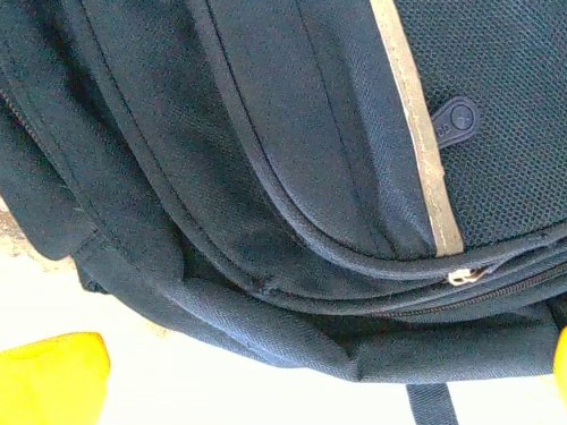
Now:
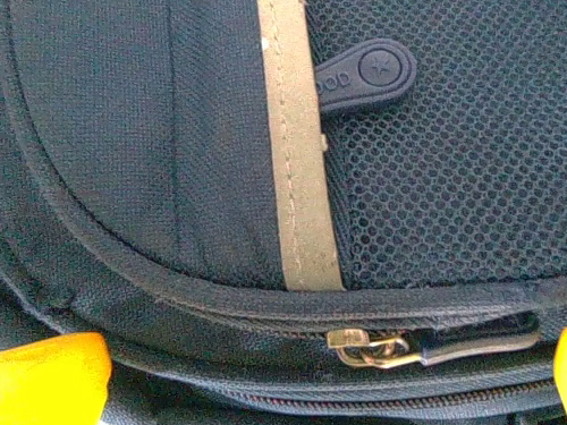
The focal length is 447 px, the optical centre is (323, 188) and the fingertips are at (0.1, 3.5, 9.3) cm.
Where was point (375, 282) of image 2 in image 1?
[475, 244]
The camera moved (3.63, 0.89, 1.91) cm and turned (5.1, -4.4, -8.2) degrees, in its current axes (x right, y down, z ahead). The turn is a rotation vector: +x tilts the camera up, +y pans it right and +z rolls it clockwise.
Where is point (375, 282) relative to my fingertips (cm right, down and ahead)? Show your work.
Same point in image 1: (475, 244)
Lens distortion: small
With the camera's turn undone = (475, 244) rotated by (-5.1, 4.4, 8.2) degrees = (504, 312)
Disparity in x = 504 - 375 = 129 px
Pixels from centre = 504 - 323 = 181 px
Depth = (focal length * move right - pixels from centre * move ahead) / disparity = (447 * 3.63 - 181 * 1.91) / 129 = (1622.61 - 345.71) / 129 = 1276.9 / 129 = 9.9 cm
Right of the camera = (x - centre x) * depth / focal length = (375 - 323) * 9.9 / 447 = 1.2 cm
Down from the camera = (y - centre y) * depth / focal length = (282 - 188) * 9.9 / 447 = 2.1 cm
Offset = (right, down, depth) - fingertips = (1.2, 2.1, 9.9) - (0.1, 3.5, 9.3) = (1.1, -1.4, 0.6) cm
Between the fingers? maybe
